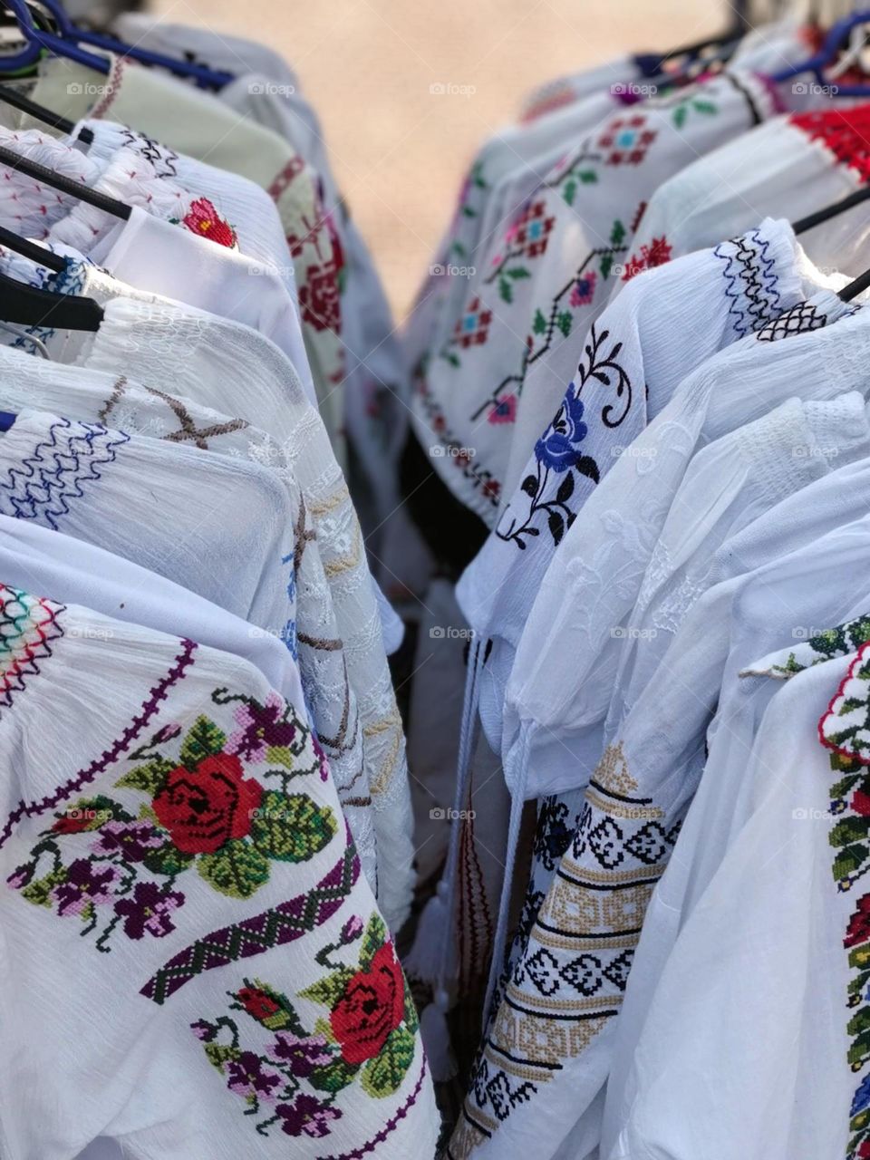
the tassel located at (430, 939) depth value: 1283 mm.
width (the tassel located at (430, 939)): 22 mm.
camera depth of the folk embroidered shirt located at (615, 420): 1020 mm.
